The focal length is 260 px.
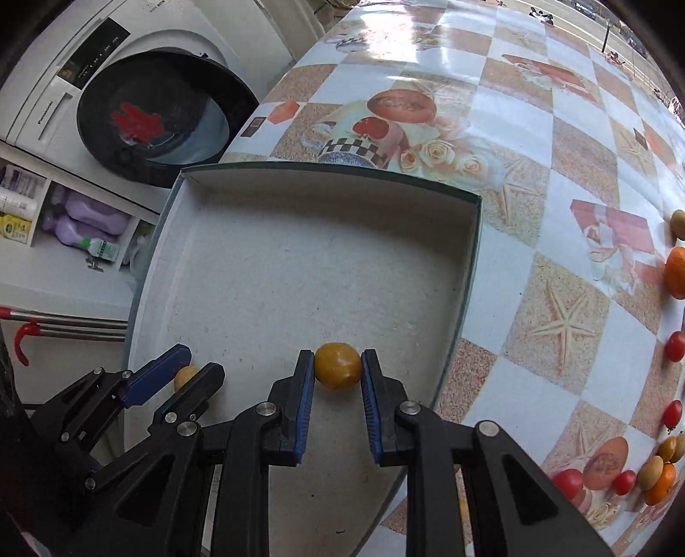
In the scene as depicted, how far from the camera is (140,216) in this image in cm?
65.8

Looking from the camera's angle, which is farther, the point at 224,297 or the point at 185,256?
the point at 185,256

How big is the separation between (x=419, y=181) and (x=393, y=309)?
6.5 centimetres

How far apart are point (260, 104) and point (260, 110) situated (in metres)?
0.012

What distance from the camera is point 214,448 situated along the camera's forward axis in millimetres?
63

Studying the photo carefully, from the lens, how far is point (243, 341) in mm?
158

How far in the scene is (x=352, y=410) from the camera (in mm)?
131

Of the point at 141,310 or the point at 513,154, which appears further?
the point at 141,310

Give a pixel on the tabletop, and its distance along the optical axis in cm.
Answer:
(535,172), 11.9 cm

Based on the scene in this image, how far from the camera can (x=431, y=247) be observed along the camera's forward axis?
0.133 m

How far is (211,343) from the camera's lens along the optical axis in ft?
0.542

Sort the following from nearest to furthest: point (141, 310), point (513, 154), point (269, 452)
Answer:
point (269, 452) → point (513, 154) → point (141, 310)

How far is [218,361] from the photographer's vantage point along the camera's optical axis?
0.161 meters

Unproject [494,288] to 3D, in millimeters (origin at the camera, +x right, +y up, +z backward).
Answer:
(84, 2, -121)

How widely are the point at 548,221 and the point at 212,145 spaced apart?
72.2 cm

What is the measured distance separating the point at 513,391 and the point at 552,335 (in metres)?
0.038

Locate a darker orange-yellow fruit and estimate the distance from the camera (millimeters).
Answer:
[337,365], 114 millimeters

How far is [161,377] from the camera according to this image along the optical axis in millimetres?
135

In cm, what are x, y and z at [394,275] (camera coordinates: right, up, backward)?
(3.1, 0.9, -13.7)
